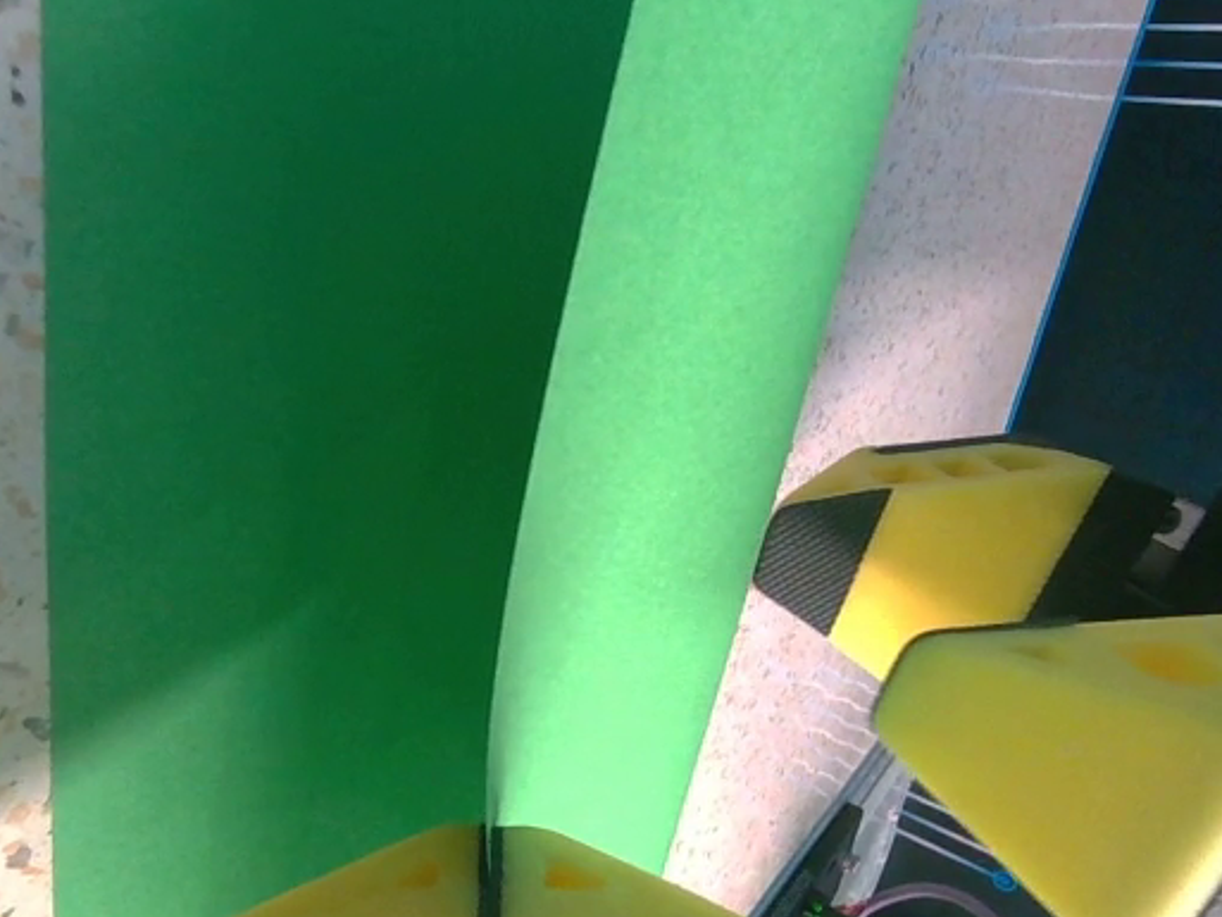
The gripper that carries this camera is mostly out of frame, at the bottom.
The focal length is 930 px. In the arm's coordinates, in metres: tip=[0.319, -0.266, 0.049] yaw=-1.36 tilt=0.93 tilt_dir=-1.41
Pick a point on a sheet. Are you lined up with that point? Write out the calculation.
Sheet: at (313, 322)
Going straight down, the gripper lands at: (282, 748)
Gap right in the image ~ 0.010 m
Gap up in the image ~ 0.049 m
Image right, in the arm's axes = (cos(yaw), sin(yaw)) = (cos(-1.36), sin(-1.36)) = (0.209, -0.978)
Image up, in the arm's axes = (-sin(yaw), cos(yaw)) = (0.978, 0.209)
Move = gap right * image right + gap up * image up = 0.010 * (0.209, -0.978) + 0.049 * (0.978, 0.209) = (0.050, 0.000) m
New position = tip + move = (0.319, -0.266) + (0.050, 0.000) = (0.369, -0.266) m
Distance to move = sqrt(0.050**2 + 0.000**2) = 0.050 m
Lined up (within 0.02 m)? 0.050 >= 0.02, so no
